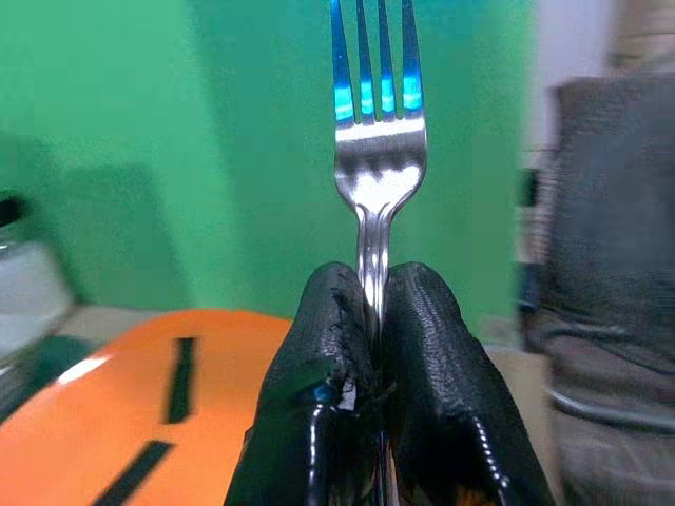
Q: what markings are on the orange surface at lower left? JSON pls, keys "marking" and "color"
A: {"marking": "short thick stripes", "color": "black"}
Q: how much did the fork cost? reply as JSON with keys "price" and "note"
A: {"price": null, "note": "can't tell the price from a photo"}
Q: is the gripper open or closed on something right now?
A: It's closed, with its two black fingers pinching the fork.
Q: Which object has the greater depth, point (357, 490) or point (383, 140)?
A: Point (383, 140)
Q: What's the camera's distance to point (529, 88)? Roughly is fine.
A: 28 cm
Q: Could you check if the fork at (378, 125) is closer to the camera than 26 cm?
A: Yes
